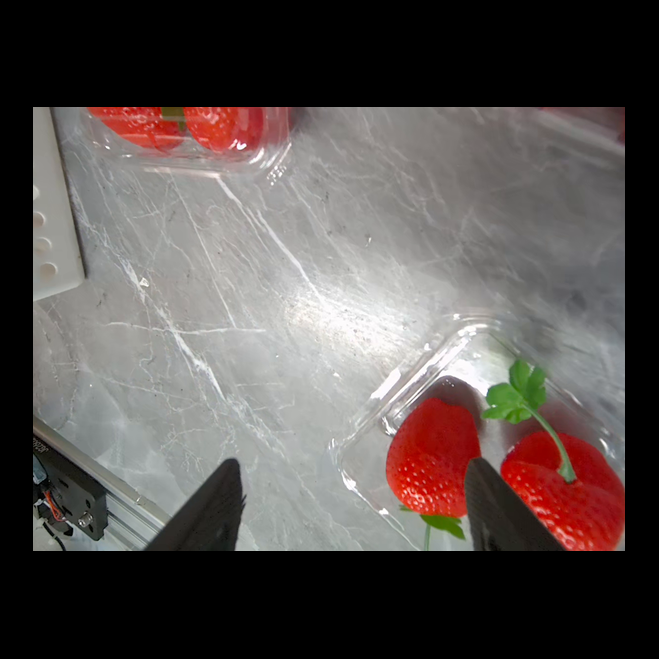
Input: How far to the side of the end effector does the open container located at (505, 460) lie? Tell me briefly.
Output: Something like 58 millimeters right.
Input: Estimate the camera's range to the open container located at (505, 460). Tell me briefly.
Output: 130 millimeters or so.
